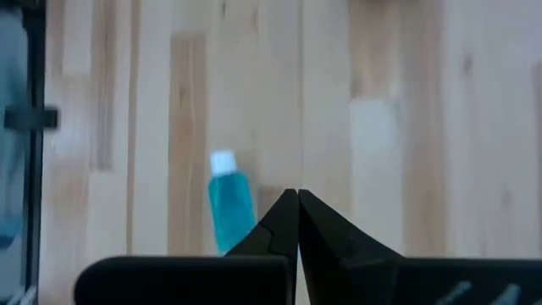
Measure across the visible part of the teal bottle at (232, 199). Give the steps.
Physical size: about 3.7 cm
Edge pixels: (211, 203), (251, 197)
Size in pixels = sqrt((251 - 211)^2 + (203 - 197)^2) = 40 px
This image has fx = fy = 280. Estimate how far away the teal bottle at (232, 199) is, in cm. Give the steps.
Depth = focal length * physical size / size in pixels = 280 * 3.7 / 40 = 25.9 cm
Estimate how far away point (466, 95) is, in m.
0.24
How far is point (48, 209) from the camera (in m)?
0.29
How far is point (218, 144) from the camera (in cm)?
26.6
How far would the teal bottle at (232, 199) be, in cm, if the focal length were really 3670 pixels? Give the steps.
Depth = focal length * physical size / size in pixels = 3670 * 3.7 / 40 = 339.5 cm
